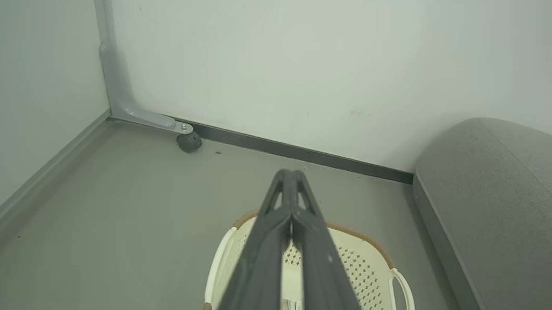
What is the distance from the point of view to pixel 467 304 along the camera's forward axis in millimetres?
463

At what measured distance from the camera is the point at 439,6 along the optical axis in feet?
1.69

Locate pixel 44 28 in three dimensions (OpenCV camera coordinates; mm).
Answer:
(-392, -215, 424)

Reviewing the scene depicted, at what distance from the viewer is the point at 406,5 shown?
520 millimetres

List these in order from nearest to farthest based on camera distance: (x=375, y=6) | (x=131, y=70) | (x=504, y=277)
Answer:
(x=504, y=277) → (x=375, y=6) → (x=131, y=70)

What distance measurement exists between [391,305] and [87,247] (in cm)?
55.5

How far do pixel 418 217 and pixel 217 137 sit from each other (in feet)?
2.19

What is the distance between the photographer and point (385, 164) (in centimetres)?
79.8

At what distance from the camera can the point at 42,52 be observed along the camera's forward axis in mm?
432

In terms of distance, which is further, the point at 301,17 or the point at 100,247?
the point at 301,17

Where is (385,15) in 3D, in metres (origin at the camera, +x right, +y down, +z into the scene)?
(0.239, -0.305, 0.535)

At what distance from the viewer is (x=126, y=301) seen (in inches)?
16.21

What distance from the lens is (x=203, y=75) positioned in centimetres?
65.5

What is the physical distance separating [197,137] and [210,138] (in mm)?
63

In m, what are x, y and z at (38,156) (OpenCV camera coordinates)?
(-0.447, 0.002, 0.467)

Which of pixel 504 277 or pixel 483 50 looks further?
pixel 483 50

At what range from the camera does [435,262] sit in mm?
622

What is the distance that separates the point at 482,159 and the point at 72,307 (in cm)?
83.9

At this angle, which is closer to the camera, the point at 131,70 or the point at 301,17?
the point at 301,17

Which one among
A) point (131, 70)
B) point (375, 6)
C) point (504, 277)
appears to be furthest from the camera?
point (131, 70)

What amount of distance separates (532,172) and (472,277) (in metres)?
0.24

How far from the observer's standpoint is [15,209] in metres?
0.43

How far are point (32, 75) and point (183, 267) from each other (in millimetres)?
427
